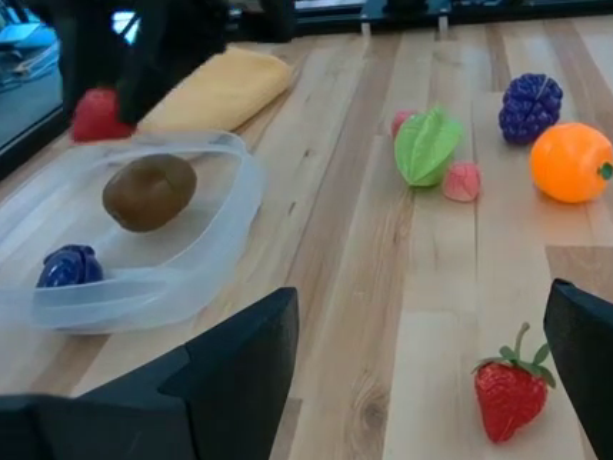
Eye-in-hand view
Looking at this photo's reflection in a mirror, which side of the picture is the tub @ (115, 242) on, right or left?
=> right
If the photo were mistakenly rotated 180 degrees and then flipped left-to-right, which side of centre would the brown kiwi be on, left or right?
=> left
